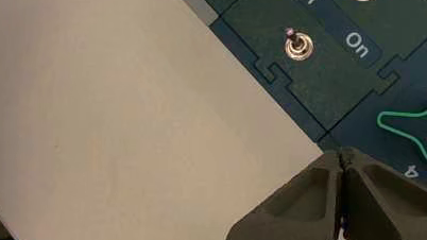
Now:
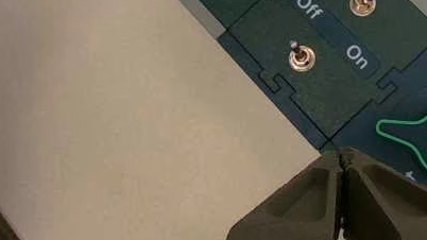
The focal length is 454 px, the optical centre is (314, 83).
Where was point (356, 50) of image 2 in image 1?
[356, 37]
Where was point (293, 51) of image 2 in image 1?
[289, 39]
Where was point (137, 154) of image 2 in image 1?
[129, 145]
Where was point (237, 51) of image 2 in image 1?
[231, 39]
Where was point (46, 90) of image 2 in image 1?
[34, 80]
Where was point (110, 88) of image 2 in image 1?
[101, 77]
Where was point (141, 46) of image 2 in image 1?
[132, 33]
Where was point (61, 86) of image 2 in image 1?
[49, 75]
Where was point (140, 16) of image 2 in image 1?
[131, 2]
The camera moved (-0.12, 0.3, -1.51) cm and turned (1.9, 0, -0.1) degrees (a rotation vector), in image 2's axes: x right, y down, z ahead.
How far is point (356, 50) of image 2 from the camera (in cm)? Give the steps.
Same point in image 1: (356, 37)
Lens distortion: small
Corrected for the turn = (356, 37) rotated by (-1.9, 0, 0.1) degrees = (356, 52)
Parallax in y = 52 - 50 = 2 px, too small to triangulate
Depth by eye: about 29.0 cm
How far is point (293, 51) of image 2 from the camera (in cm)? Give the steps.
Same point in image 1: (289, 39)
Lens distortion: small
Corrected for the turn = (289, 39) rotated by (-1.9, 0, 0.1) degrees = (289, 54)
Parallax in x = 289 - 293 = -4 px, too small to triangulate
Depth by eye: about 29.2 cm
